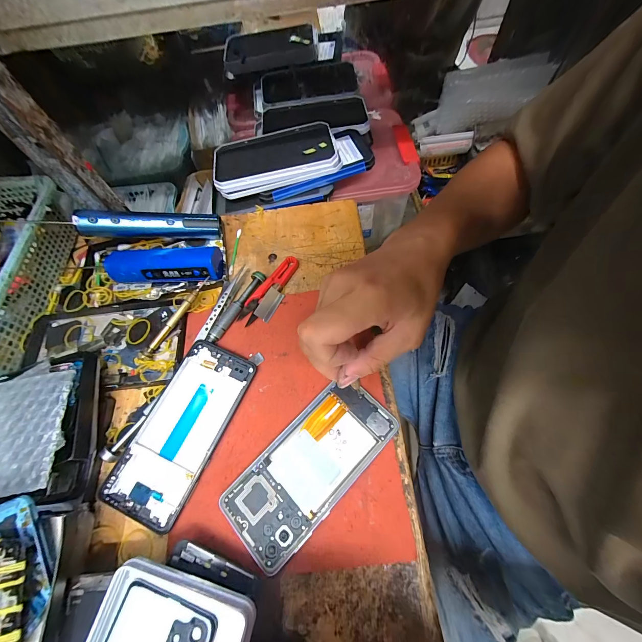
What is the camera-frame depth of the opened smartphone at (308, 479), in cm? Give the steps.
Edge pixels: (373, 397), (242, 543)
Physical size across the line of sight ≈ 17.1 cm
Size in pixels = √((373 - 242)² + (543 - 397)²) = 196 px
Focal length ≈ 290 px
Distance from the camera = focal length × physical size / size in pixels = 290 × 17.1 / 196 = 25.3 cm
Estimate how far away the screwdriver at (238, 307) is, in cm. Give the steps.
Edge pixels: (262, 273), (208, 341)
Physical size across the line of sight ≈ 9.9 cm
Size in pixels = √((262 - 208)² + (341 - 273)²) = 87 px
Distance from the camera = focal length × physical size / size in pixels = 290 × 9.9 / 87 = 33.0 cm
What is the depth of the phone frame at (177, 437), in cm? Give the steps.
Edge pixels: (227, 350), (132, 519)
Physical size across the line of sight ≈ 18.3 cm
Size in pixels = √((227 - 132)² + (519 - 350)²) = 194 px
Distance from the camera = focal length × physical size / size in pixels = 290 × 18.3 / 194 = 27.4 cm
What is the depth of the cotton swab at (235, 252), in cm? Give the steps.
Edge pixels: (240, 228), (229, 275)
Physical size across the line of sight ≈ 6.1 cm
Size in pixels = √((240 - 229)² + (275 - 228)²) = 48 px
Distance from the camera = focal length × physical size / size in pixels = 290 × 6.1 / 48 = 36.9 cm
